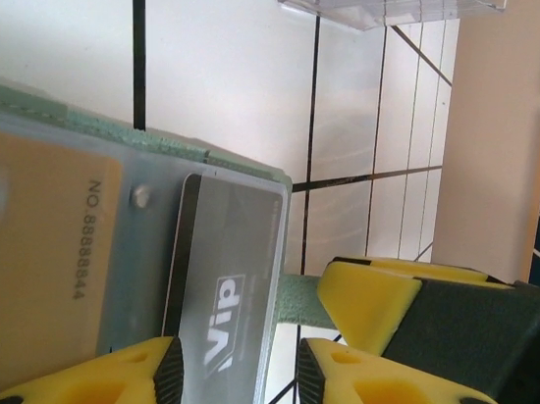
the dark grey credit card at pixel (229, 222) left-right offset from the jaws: 0.003 m left
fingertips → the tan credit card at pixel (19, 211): 0.058 m
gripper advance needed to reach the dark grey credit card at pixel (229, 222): 0.034 m
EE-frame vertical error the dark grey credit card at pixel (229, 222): 0.019 m up
